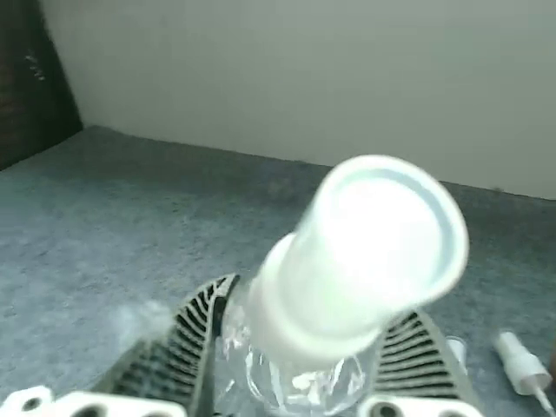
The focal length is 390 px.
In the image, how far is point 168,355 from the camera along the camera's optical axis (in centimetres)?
8.9

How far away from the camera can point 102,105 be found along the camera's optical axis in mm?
691

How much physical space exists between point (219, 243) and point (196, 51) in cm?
28.1

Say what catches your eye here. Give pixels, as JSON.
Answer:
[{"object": "bottle", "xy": [287, 392]}]

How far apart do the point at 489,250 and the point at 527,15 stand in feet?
0.703

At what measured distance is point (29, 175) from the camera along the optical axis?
0.610 meters

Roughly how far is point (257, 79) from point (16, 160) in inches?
17.85

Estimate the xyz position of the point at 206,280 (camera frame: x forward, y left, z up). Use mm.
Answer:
(377, 79, -69)

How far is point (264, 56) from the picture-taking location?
0.492 metres

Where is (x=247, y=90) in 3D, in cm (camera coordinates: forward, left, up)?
(53.2, 5.6, 16.1)

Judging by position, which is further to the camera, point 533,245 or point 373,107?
point 373,107

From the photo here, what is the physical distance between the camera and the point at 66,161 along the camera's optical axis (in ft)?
2.095

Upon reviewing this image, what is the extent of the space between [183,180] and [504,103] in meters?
0.398

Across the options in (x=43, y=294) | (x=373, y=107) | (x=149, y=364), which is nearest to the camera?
(x=149, y=364)

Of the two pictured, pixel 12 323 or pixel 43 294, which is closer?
pixel 12 323

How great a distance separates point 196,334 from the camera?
99 millimetres

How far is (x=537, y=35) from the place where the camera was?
352 millimetres

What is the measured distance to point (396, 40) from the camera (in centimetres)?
41.1
